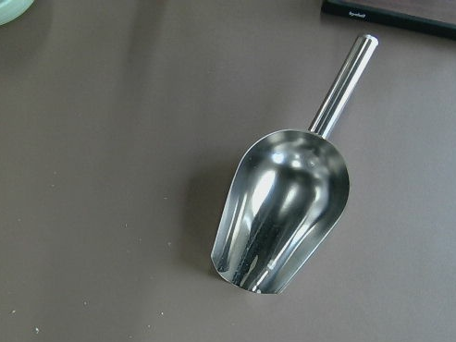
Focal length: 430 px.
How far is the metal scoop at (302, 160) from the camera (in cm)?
35.7
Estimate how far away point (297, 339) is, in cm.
38.8
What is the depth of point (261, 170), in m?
0.371
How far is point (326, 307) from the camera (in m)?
0.391
